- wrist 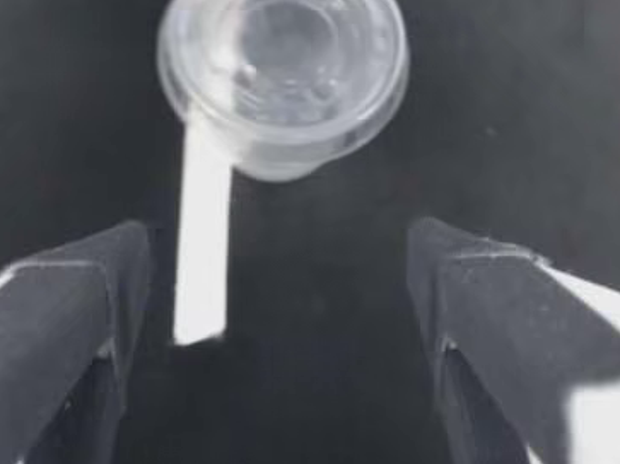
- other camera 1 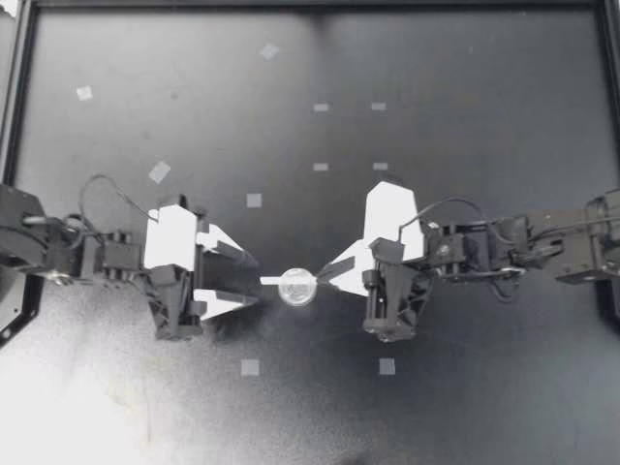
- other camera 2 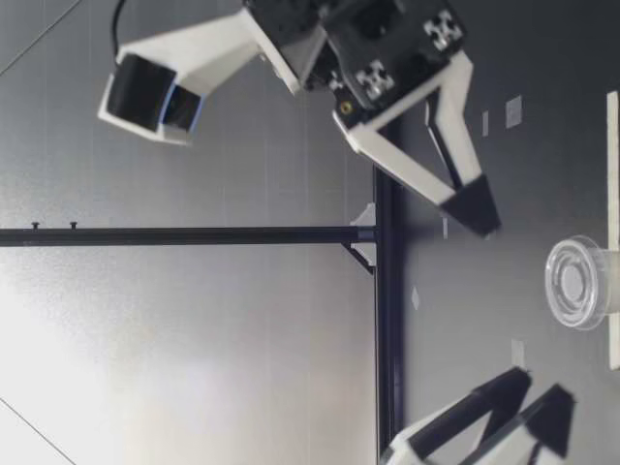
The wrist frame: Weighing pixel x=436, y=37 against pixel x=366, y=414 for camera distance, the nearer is pixel x=366, y=414.
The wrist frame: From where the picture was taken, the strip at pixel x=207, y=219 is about 0.210 metres away.
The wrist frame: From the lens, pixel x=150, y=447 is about 0.193 metres away.
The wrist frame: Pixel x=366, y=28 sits 0.192 metres from the camera.
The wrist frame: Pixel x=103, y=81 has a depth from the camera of 0.220 metres.
